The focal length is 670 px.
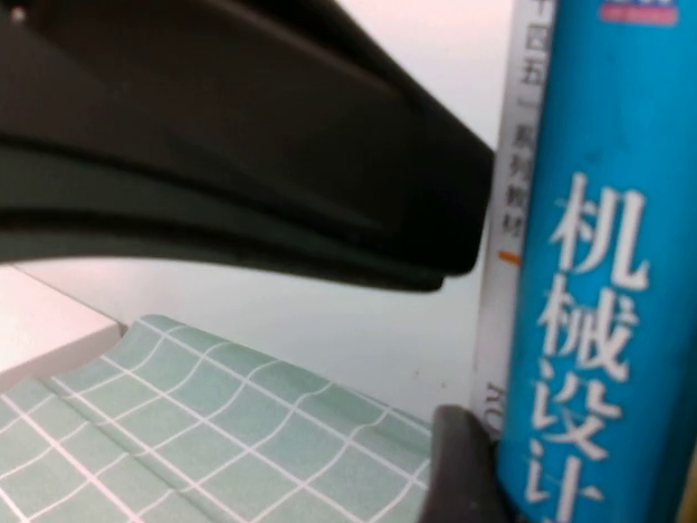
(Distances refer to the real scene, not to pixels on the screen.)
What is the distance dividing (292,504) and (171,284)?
23.6 cm

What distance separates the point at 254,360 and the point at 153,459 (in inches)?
4.02

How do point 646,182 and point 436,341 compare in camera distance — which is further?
point 436,341

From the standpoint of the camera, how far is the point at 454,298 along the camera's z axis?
36.8cm

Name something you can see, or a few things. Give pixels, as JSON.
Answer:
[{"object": "book", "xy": [603, 272]}]

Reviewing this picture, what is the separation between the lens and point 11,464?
39.4cm

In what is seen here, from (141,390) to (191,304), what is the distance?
0.277 feet

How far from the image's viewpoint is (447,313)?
37.5 cm

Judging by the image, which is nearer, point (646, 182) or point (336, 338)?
point (646, 182)

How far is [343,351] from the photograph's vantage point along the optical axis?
433mm

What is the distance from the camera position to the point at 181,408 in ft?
1.437

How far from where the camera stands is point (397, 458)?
379 millimetres

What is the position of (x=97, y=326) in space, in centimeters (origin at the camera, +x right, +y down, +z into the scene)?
(-20.9, 5.5, 56.1)

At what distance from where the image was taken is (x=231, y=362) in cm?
47.1

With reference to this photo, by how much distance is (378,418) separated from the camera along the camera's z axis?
0.408m

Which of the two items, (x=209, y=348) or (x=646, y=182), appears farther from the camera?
(x=209, y=348)

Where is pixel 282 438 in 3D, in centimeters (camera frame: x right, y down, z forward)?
(-4.0, 10.6, 40.1)

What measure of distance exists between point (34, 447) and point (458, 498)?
39.3 centimetres
